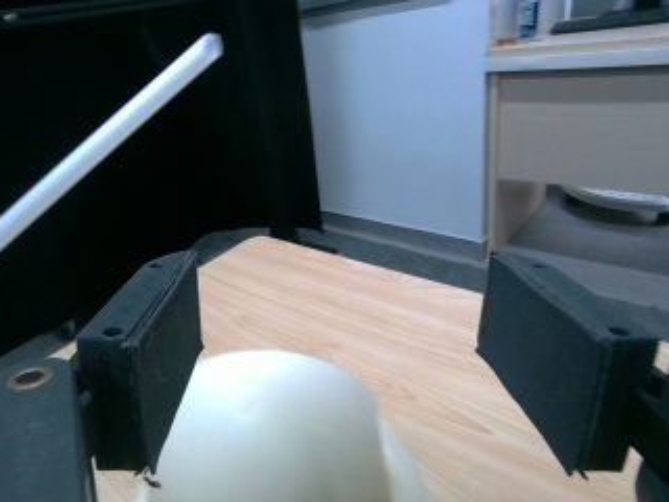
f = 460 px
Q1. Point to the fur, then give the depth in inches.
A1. Fur not visible

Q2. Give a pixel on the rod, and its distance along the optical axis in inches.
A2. <72, 172>, 9 inches

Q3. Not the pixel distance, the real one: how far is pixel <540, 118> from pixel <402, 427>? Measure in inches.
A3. 49 inches

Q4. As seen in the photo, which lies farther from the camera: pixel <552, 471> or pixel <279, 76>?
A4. Pixel <279, 76>

